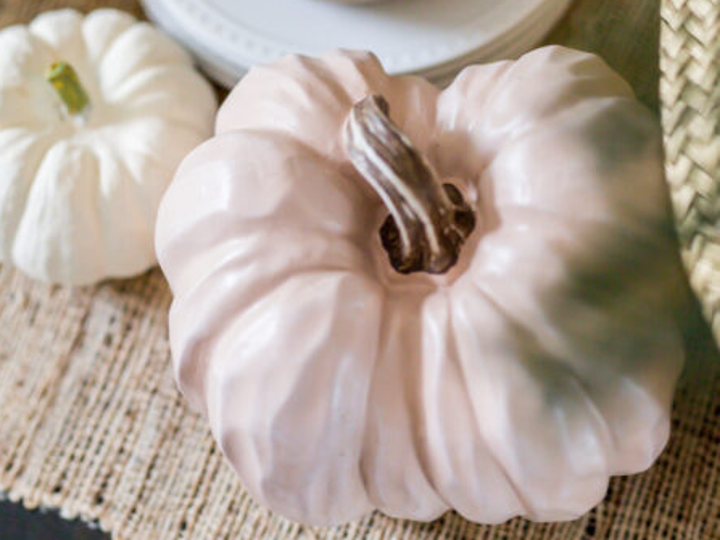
The pink pumpkin at (427, 289) width? Approximately 6.2 inches
how far is it the small white pumpkin at (71, 142) to the white cake stand at (392, 26) Approximately 4.9 inches
Where along the depth axis is the white cake stand at (392, 26), counting from the camera? Approximately 30.2 inches
please estimate depth for the pink pumpkin at (427, 289) Approximately 25.6 inches
distance camera the small white pumpkin at (71, 142) Approximately 29.6 inches
